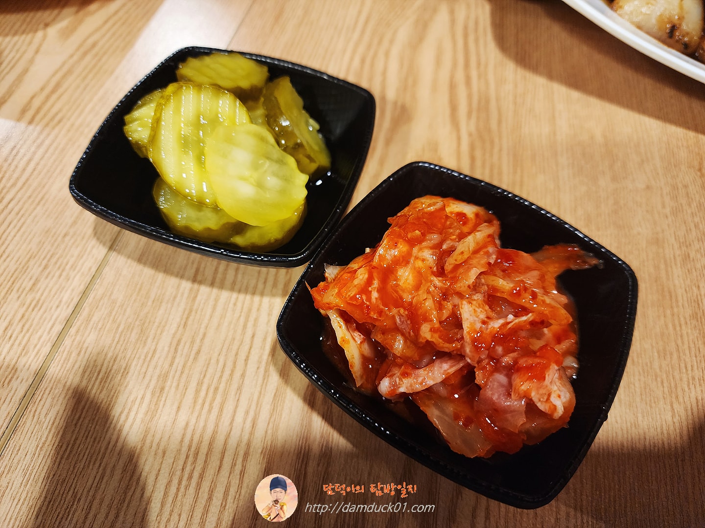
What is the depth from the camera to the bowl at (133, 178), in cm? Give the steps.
Edge pixels: (109, 113), (353, 193)
Actual size across the view ≈ 10.8 cm
Size in the image = √((353 − 109)² + (193 − 113)²) = 257 px
Focal length ≈ 470 px
Distance from the camera = focal length × actual size / size in the image = 470 × 10.8 / 257 = 19.8 cm
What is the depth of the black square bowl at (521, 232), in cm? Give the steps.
Edge pixels: (323, 245), (607, 415)
Actual size across the view ≈ 11.8 cm
Size in the image = √((607 − 323)² + (415 − 245)²) = 331 px
Distance from the camera = focal length × actual size / size in the image = 470 × 11.8 / 331 = 16.8 cm
